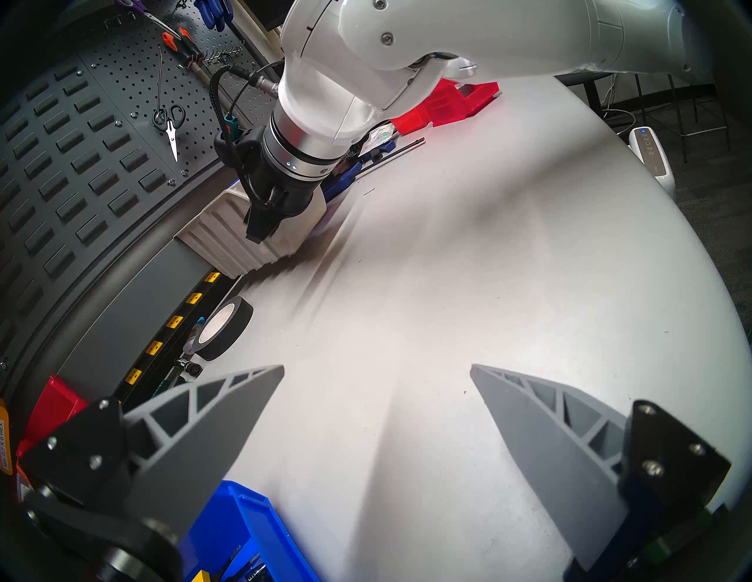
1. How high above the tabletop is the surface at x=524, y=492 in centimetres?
0.0 centimeters
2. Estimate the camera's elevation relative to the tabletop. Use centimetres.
14.9 centimeters
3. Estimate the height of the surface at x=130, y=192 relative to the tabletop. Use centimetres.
26.8 centimeters
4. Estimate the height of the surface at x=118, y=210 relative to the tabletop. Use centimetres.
25.7 centimeters
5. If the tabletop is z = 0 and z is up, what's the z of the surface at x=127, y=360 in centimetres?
8.7 centimeters
